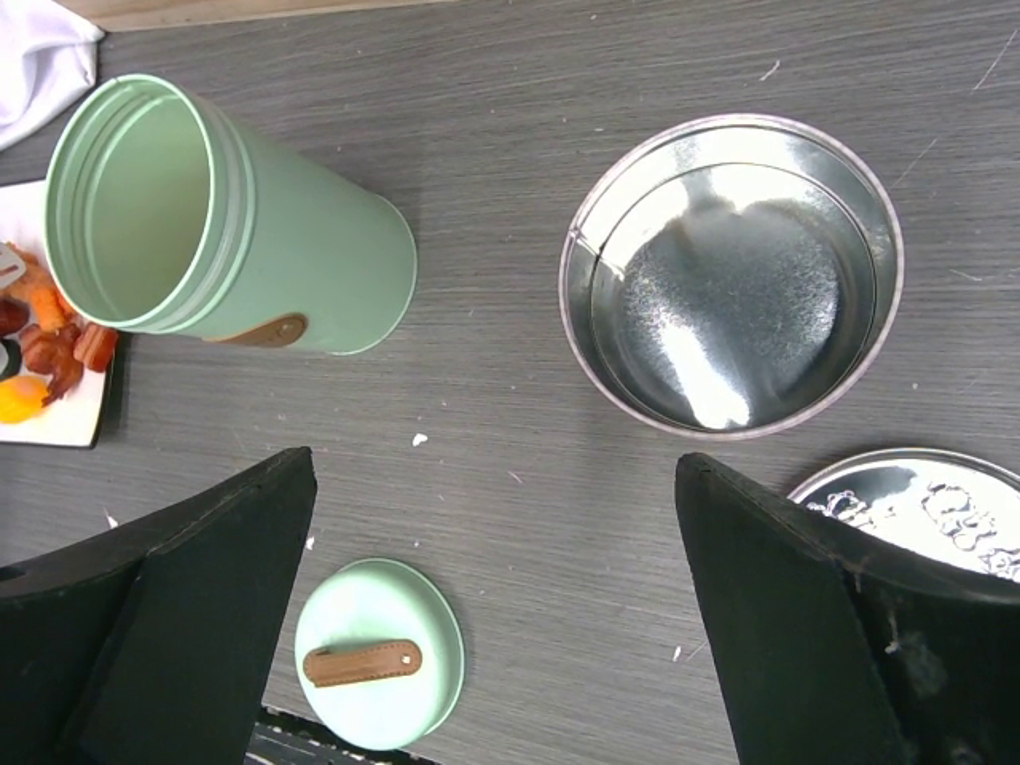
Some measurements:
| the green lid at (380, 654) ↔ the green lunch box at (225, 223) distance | 0.24 metres |
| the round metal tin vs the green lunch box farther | The round metal tin |
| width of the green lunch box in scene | 0.10 metres |
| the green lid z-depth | 0.35 metres |
